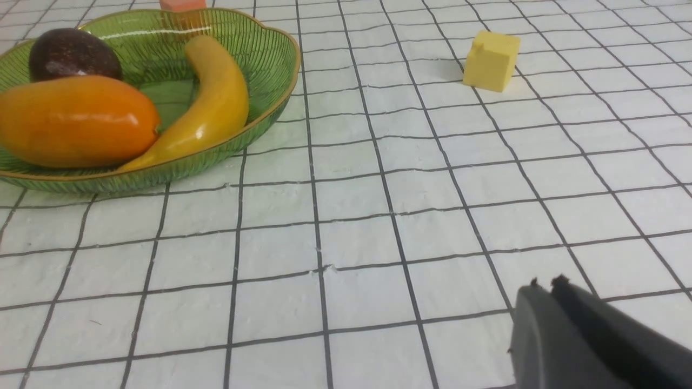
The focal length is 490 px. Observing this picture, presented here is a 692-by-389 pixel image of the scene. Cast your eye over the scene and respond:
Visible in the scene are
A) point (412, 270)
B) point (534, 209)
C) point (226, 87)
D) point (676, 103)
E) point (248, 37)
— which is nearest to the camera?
point (412, 270)

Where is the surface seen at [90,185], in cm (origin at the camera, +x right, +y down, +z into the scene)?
(-16.4, -1.1, 30.4)

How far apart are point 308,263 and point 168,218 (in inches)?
4.00

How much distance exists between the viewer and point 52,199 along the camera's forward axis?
33.2cm

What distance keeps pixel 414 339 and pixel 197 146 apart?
0.190 m

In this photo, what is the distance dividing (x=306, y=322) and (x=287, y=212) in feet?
0.280

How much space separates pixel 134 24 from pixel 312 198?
0.266 meters

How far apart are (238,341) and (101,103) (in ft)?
0.617

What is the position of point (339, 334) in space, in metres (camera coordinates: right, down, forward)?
(-0.009, 0.067, 0.252)

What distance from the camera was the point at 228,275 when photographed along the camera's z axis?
0.926 feet

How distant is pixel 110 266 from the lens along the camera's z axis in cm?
28.9

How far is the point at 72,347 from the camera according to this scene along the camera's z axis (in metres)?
0.251

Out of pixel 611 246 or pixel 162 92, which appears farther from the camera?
pixel 162 92

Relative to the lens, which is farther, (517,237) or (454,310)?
(517,237)

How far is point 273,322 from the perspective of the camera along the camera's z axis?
10.18 inches

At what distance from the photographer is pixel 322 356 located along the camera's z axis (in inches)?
9.59

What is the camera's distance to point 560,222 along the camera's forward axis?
0.304m

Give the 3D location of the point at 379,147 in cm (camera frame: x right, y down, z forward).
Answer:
(1.7, -4.2, 36.5)

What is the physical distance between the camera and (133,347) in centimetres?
25.0

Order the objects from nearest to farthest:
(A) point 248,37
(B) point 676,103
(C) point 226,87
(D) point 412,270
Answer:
(D) point 412,270 < (C) point 226,87 < (B) point 676,103 < (A) point 248,37

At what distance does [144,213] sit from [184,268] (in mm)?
60

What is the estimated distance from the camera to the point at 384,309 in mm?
262

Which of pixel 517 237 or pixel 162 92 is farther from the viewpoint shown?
pixel 162 92
